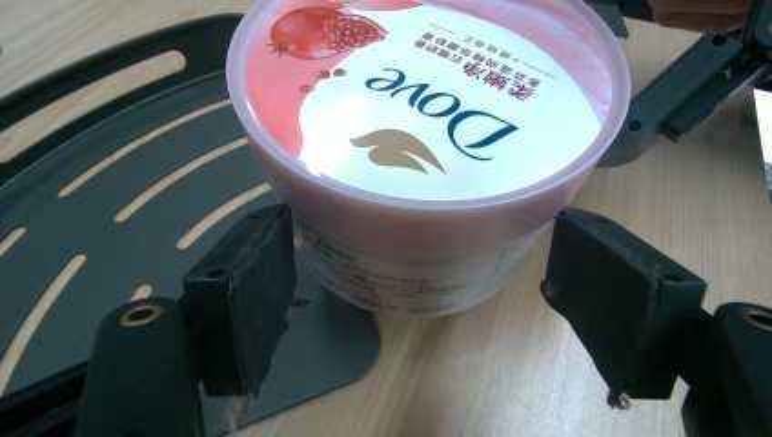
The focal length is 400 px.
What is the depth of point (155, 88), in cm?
24.5
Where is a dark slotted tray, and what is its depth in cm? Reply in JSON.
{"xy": [84, 255], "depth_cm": 18.7}
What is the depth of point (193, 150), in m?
0.225
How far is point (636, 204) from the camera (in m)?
0.203
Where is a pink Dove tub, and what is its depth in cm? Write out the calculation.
Position in the image: (430, 111)
Opposite edges: (257, 157), (598, 157)
Size in the image = 598 - 257 = 341 px
Actual size: about 6.2 cm
Depth = focal length * actual size / size in the image = 400 * 6.2 / 341 = 7.3 cm
